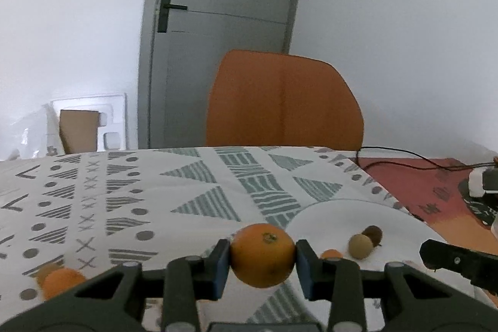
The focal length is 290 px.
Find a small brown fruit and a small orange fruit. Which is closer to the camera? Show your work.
Small brown fruit: at (359, 245), depth ≈ 28.0 cm
Small orange fruit: at (262, 248), depth ≈ 13.1 cm
Compare the depths: 13.1 < 28.0
Closer to the camera: small orange fruit
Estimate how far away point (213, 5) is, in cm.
134.4
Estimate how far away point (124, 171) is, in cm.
37.1
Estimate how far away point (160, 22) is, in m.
1.28
